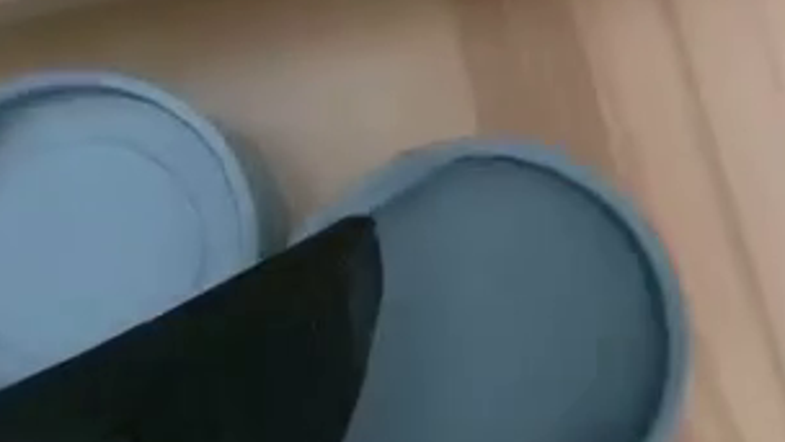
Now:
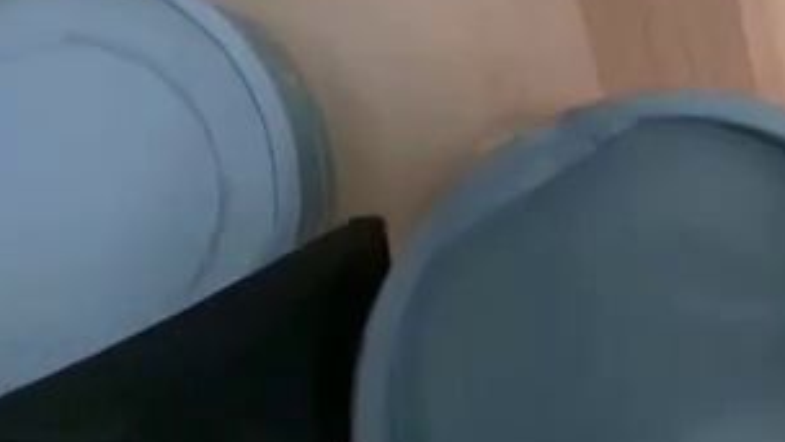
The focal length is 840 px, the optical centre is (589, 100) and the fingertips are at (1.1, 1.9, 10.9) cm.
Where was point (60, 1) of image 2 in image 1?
[89, 113]
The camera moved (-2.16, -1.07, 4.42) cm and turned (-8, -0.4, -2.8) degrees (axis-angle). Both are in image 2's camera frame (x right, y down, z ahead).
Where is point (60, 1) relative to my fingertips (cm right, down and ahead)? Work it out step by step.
In image 1: (89, 113)
Lens distortion: small
With the camera's turn undone = (89, 113) rotated by (8, 0.4, 2.8) degrees = (95, -29)
Disparity in x = 95 - 60 = 35 px
Pixels from centre = 95 - 589 = -494 px
Depth = (focal length * move right - pixels from centre * move ahead) / disparity = (840 * (-2.16) - (-494) * 4.42) / 35 = (-1814.4 - (-2183.48)) / 35 = 369.08 / 35 = 10.5 cm
Right of the camera = (x - centre x) * depth / focal length = (60 - 589) * 10.5 / 840 = -6.6 cm
Down from the camera = (y - centre y) * depth / focal length = (1 - 100) * 10.5 / 840 = -1.2 cm
From the fingertips = (right, down, depth) - fingertips = (-6.6, -1.2, 10.5) - (1.1, 1.9, 10.9) = (-7.7, -3.1, -0.4) cm
Would the fingertips close on that exact spot? no
